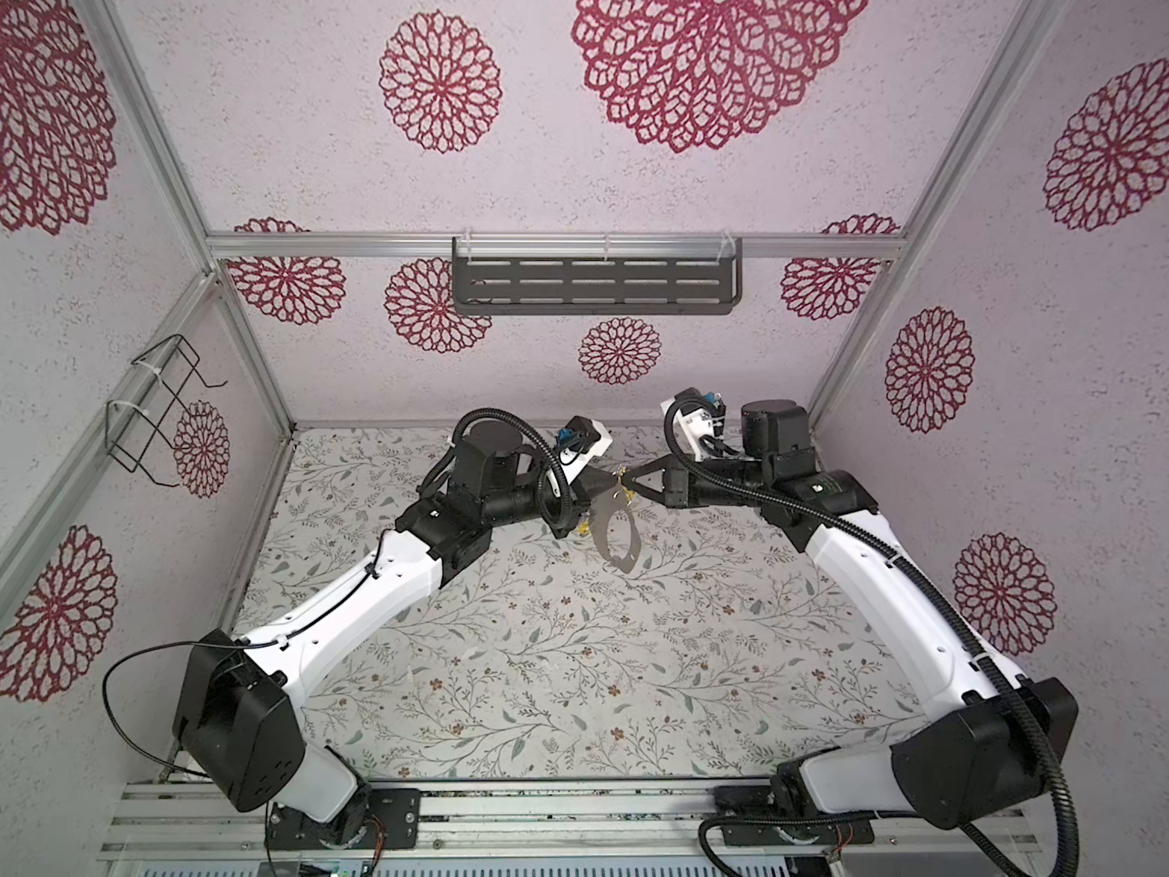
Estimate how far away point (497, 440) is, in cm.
57.3
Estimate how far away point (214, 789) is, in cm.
79.5
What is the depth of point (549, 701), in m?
0.86
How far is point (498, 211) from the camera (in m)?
0.92
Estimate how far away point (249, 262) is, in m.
0.98
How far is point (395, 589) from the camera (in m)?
0.51
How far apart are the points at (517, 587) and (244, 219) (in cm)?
77.7
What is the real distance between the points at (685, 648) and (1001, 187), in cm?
81.7
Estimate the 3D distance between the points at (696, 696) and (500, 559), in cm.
39.9
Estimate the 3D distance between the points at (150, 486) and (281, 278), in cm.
45.4
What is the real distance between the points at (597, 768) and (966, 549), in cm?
65.6
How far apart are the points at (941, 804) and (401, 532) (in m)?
0.51
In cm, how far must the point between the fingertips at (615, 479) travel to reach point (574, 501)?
10.6
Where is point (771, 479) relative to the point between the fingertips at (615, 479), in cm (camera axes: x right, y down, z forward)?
14.4, -0.1, -12.9
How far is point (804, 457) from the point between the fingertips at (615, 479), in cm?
22.1
